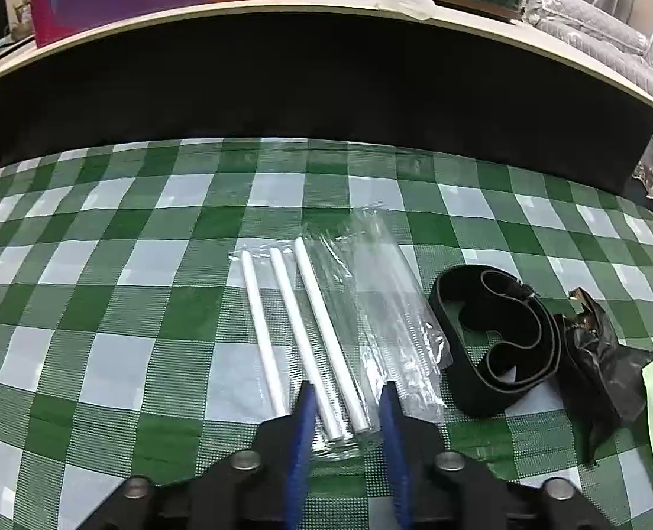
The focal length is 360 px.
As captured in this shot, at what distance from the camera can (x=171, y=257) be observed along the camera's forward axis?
0.556 feet

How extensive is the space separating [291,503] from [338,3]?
0.24 meters

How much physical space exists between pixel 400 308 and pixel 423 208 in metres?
0.08

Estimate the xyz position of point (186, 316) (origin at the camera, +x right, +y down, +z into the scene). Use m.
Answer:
(-0.060, 0.021, 0.146)

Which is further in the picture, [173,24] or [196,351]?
[173,24]

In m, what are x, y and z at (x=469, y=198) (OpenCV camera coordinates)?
(0.089, -0.043, 0.216)

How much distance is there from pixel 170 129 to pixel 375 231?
167 mm

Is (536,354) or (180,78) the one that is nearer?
(536,354)

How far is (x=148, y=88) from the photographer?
0.21 m

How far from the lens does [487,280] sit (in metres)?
0.14

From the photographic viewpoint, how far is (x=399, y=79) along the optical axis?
20.3cm

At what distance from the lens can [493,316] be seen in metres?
0.14

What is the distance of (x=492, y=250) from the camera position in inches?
7.24

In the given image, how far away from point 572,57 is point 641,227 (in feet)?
0.50

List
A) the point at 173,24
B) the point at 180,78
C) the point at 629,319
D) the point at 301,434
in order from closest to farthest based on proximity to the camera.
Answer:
the point at 301,434 < the point at 629,319 < the point at 173,24 < the point at 180,78

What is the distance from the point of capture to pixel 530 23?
1.11 m

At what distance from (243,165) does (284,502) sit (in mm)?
201

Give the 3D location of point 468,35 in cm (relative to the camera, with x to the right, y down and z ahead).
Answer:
(8.1, -14.0, 17.4)

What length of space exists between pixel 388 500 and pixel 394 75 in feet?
0.72

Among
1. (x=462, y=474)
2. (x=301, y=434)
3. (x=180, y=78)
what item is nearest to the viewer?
(x=462, y=474)

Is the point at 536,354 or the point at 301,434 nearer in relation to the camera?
the point at 301,434

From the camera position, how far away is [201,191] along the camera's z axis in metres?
0.21

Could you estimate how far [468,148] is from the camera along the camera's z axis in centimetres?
23.4
